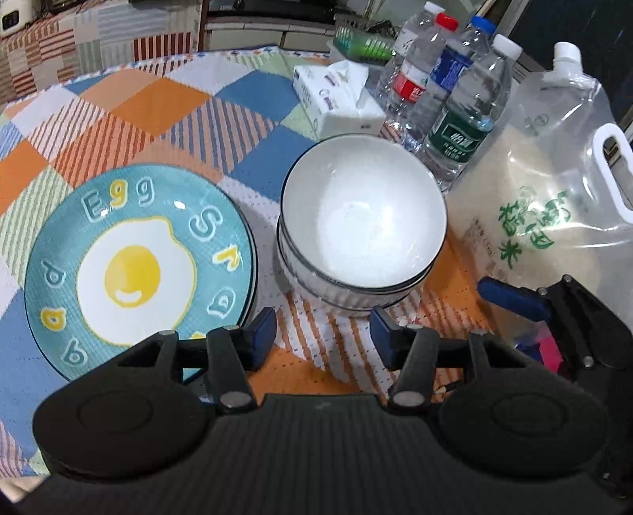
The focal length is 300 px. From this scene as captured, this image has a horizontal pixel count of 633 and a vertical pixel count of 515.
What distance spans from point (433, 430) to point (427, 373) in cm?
2.1

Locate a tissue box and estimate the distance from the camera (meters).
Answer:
[340,99], 0.352 meters

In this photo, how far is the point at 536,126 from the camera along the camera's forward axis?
207mm

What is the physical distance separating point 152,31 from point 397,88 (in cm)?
108.6

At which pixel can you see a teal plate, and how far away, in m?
(134, 258), 0.209 m

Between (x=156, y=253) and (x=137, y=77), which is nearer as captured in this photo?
(x=156, y=253)

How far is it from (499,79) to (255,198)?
0.300m

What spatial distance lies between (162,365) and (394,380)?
21.3cm

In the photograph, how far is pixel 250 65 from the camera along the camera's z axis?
1.516 ft

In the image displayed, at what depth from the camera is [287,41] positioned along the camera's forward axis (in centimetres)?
110.1

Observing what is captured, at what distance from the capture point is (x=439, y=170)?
0.345m

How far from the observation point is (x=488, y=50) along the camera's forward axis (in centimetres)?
25.3

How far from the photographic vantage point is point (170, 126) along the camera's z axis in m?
0.334

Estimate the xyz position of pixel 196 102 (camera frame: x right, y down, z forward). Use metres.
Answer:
(-0.182, -0.209, 0.371)

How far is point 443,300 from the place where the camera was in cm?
29.0

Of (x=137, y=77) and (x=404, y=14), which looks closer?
(x=137, y=77)

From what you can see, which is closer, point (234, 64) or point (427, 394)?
point (427, 394)

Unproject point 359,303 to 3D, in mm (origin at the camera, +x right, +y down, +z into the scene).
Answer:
(27, 40, 196)

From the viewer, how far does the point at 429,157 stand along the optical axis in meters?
0.344
